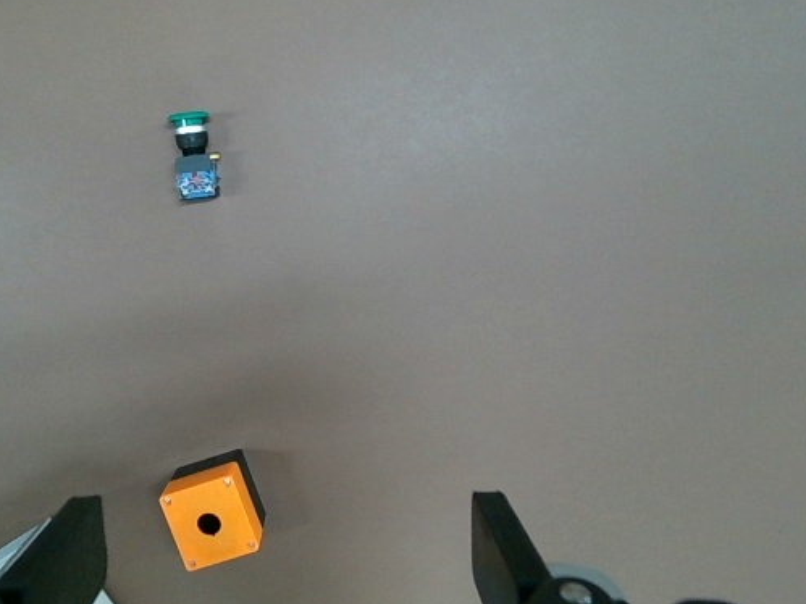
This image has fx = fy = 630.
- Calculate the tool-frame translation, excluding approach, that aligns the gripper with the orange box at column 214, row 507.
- 9.2 centimeters to the left, 19.7 centimeters down
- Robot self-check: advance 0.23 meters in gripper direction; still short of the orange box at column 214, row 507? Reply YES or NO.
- YES
